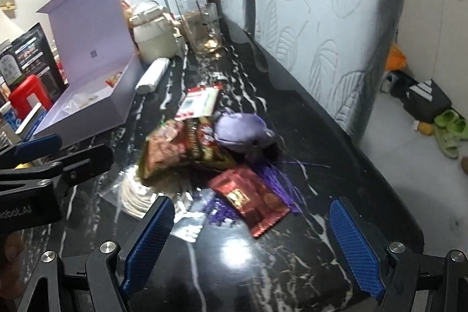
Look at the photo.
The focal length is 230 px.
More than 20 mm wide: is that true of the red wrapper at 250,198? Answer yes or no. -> yes
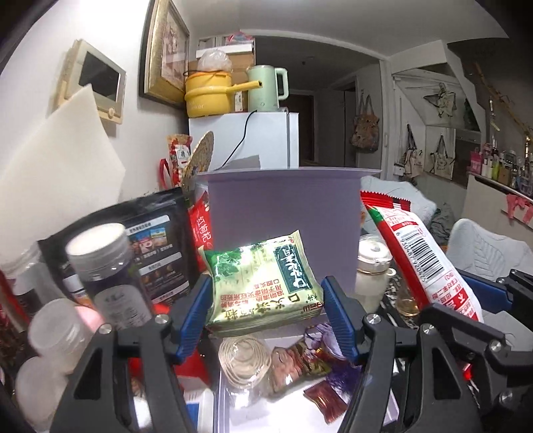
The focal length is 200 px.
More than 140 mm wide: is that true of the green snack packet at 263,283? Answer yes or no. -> no
